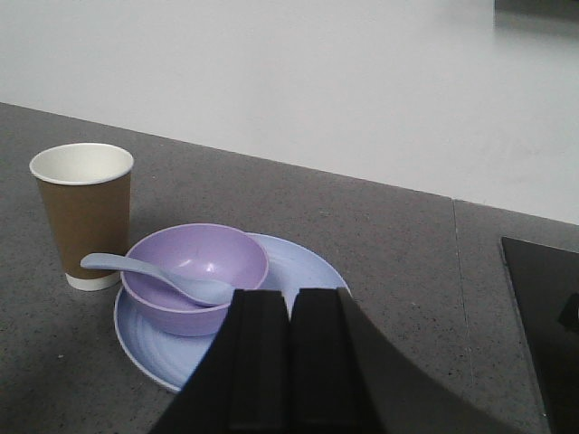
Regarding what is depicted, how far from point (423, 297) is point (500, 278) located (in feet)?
0.40

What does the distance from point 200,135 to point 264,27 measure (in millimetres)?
226

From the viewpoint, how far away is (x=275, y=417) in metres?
0.07

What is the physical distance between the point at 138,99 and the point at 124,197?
1.451 ft

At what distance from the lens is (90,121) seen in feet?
2.83

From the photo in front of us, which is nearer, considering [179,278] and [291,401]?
[291,401]

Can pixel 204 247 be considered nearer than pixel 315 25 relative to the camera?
Yes

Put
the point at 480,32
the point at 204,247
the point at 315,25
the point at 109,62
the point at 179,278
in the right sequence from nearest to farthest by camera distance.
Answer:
the point at 179,278, the point at 204,247, the point at 480,32, the point at 315,25, the point at 109,62

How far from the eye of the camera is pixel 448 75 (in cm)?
65.9

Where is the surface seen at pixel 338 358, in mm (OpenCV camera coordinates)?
(10, 30, 88)

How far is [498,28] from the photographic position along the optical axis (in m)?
0.62

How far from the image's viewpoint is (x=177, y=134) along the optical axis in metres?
0.83

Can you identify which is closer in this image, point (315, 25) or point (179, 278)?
point (179, 278)

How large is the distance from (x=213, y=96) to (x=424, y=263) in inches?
17.79

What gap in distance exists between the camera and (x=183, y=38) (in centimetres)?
74.6

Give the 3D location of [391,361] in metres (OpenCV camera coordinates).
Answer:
(0.018, 0.029, 0.082)

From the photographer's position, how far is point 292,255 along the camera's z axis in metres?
0.51

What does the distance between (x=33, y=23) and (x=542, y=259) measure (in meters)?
0.91

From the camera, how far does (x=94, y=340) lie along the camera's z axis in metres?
0.40

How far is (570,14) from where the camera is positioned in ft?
1.93

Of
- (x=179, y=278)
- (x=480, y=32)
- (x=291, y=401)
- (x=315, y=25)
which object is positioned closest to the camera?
(x=291, y=401)

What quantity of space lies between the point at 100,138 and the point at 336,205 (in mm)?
439

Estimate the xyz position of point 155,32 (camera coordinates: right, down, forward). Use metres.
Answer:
(-0.225, -0.288, 0.754)
